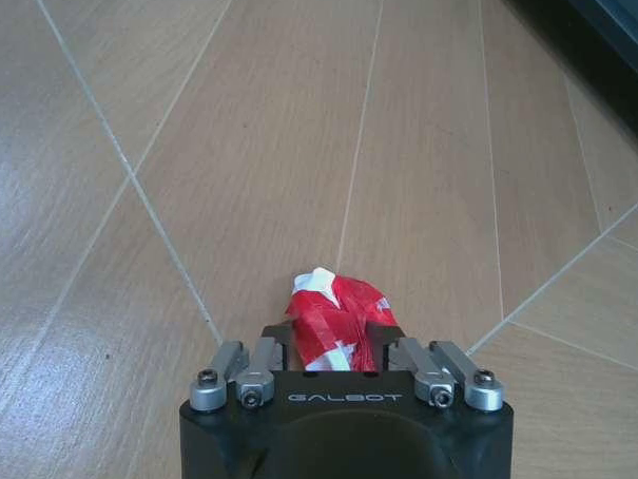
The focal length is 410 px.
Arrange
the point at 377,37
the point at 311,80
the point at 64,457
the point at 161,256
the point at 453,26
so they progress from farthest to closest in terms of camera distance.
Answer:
the point at 453,26, the point at 377,37, the point at 311,80, the point at 161,256, the point at 64,457

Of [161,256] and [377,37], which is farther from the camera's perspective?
[377,37]

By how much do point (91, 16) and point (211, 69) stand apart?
0.089 meters

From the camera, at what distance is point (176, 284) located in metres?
0.230

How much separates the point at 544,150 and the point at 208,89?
0.366 metres

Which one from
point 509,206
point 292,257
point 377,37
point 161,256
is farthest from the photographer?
point 377,37

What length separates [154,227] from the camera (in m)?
0.240

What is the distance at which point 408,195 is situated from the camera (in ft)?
1.111

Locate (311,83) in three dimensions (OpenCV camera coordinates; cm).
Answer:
(-0.6, -13.3, 35.2)

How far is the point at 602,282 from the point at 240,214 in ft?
1.140

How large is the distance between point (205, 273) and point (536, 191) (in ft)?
1.116

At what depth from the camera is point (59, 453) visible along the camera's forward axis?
0.177 metres

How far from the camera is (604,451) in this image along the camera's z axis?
11.91 inches

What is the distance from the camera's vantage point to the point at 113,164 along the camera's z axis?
247mm

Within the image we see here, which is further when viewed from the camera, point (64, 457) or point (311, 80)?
point (311, 80)

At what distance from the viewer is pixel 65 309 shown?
0.664 feet

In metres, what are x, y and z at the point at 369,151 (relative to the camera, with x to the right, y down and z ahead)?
(0.042, -0.073, 0.342)

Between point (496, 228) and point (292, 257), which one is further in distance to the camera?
point (496, 228)

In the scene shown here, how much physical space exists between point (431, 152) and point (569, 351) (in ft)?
0.660

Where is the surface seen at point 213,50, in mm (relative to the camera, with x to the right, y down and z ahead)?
(-83, -150, 323)

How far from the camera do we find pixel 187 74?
30.2cm

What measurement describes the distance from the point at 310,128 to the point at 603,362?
30.9 centimetres

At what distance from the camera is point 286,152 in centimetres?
30.6
